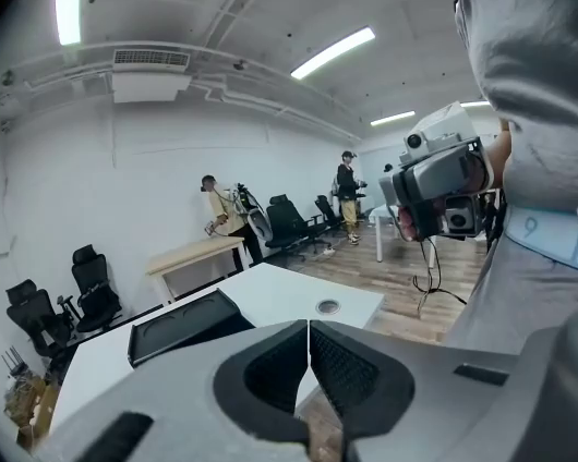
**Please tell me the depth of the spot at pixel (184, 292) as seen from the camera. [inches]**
Approximately 84.1 in

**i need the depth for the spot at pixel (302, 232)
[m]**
Approximately 3.011 m

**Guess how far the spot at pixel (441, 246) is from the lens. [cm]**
Approximately 192.8 cm

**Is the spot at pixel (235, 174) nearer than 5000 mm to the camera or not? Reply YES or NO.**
YES

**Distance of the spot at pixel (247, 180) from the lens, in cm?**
Approximately 275.7 cm

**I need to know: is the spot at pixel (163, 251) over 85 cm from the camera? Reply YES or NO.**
YES

